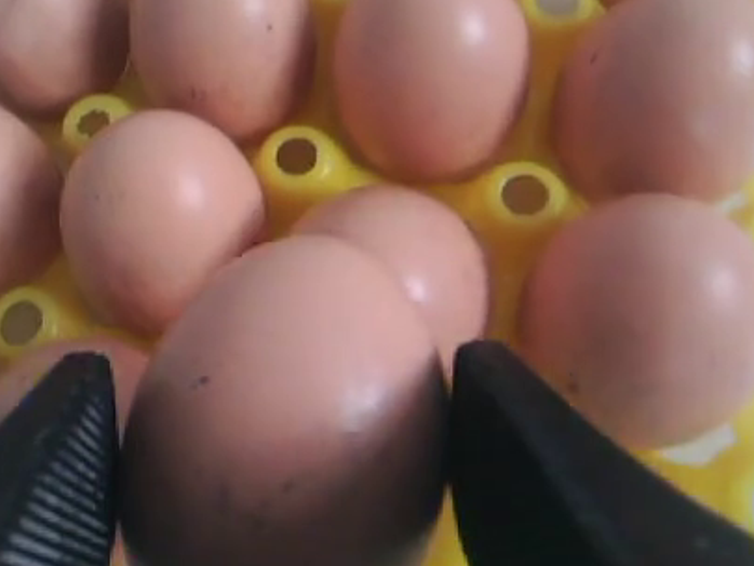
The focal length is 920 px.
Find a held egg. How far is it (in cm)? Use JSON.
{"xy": [282, 442], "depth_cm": 9.8}
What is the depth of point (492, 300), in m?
0.170
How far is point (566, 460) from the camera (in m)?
0.087
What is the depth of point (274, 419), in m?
0.099
